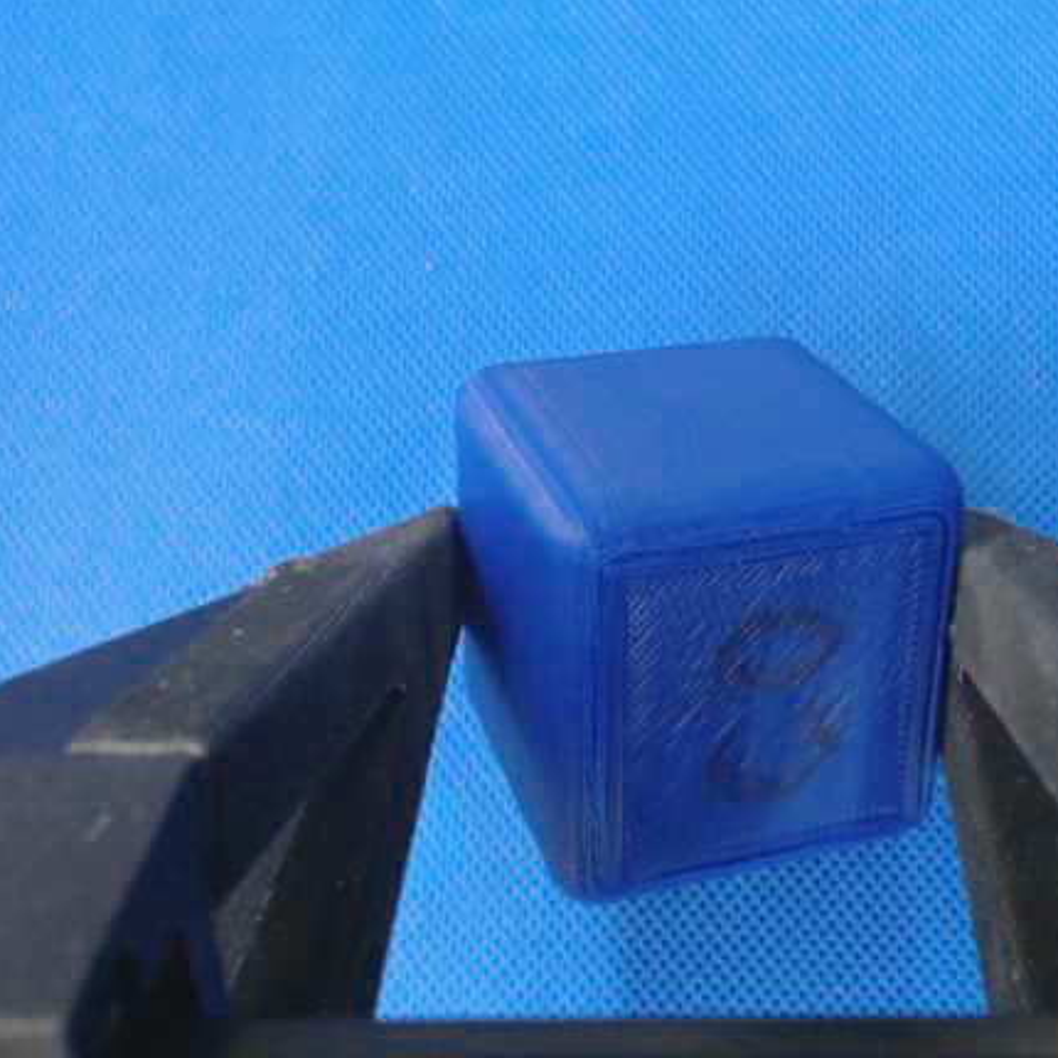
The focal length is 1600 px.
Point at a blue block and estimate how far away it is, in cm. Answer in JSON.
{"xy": [714, 542], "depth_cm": 12.5}
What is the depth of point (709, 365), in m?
0.15
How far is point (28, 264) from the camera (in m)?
0.21
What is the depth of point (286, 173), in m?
0.21
